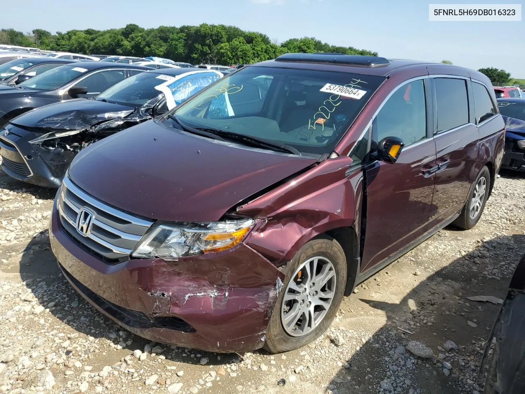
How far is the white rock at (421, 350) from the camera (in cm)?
278.3
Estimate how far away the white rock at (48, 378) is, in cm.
227.7
